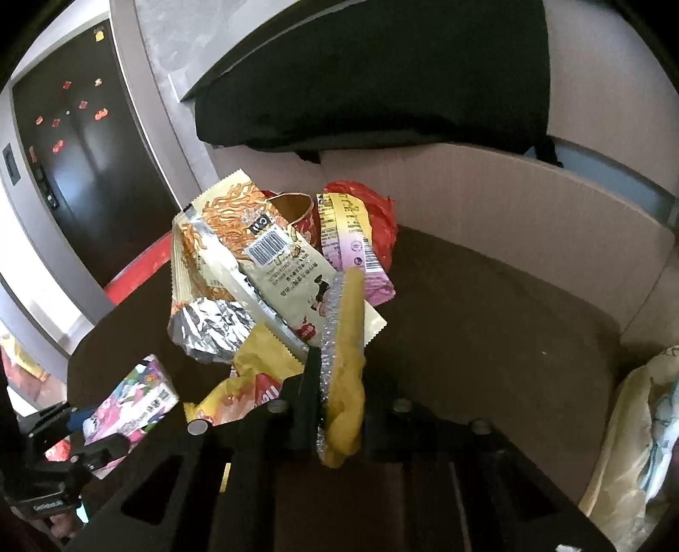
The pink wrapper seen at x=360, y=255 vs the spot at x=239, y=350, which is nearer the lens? The spot at x=239, y=350 is in front.
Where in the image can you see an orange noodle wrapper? x=262, y=246
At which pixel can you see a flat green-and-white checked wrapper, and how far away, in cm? I can't spot any flat green-and-white checked wrapper.
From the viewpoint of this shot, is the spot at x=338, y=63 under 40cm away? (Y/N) Y
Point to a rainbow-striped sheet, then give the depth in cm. I can't find the rainbow-striped sheet in this picture.
